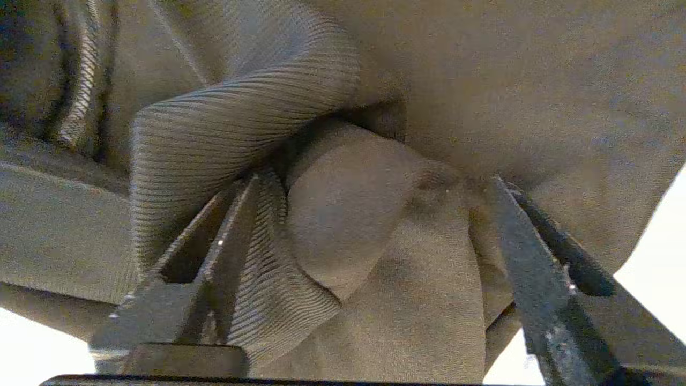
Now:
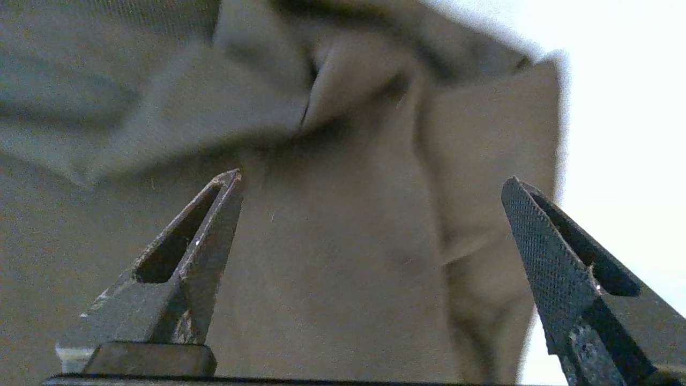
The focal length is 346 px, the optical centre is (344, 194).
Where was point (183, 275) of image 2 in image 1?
on the gripper
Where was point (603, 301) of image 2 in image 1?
on the gripper
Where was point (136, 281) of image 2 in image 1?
on the gripper
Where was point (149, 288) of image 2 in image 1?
on the gripper
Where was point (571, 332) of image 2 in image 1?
on the gripper
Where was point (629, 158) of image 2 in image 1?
out of view
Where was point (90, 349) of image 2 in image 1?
on the gripper
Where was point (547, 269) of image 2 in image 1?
on the gripper
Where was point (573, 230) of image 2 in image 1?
on the gripper
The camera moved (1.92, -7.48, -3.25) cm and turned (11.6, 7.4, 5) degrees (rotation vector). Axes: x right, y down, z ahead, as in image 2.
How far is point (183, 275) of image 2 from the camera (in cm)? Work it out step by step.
Match in image 1: it moves with the camera, so can't triangulate
Depth by eye ≈ 7.3 cm
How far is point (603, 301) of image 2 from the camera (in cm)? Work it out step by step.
Match in image 1: it moves with the camera, so can't triangulate
Depth by eye ≈ 6.9 cm
